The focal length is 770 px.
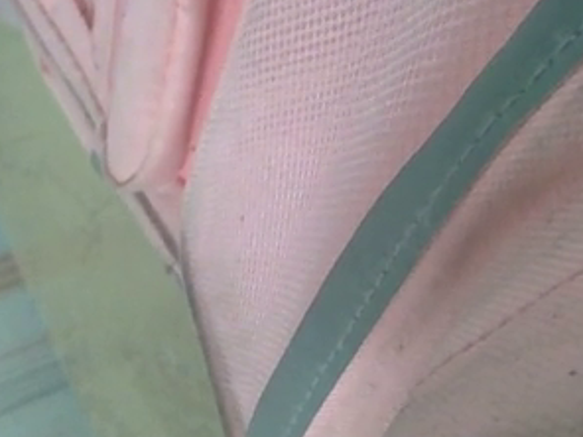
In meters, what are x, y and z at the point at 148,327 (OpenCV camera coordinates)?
(-0.091, 0.070, 0.494)

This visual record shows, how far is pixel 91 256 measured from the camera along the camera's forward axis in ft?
1.744

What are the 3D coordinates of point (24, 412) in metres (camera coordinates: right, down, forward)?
(-0.231, 0.169, 0.671)

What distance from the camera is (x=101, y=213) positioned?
19.45 inches

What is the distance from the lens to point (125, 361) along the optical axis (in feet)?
1.804

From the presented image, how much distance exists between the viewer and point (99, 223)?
50.2cm

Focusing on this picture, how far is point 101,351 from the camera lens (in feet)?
1.909

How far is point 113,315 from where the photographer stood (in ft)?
1.768

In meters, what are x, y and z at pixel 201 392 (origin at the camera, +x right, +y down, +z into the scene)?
(-0.054, 0.106, 0.464)

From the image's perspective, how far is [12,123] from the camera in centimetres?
56.6

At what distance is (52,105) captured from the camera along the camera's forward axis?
0.499 m

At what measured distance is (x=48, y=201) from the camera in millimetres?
566
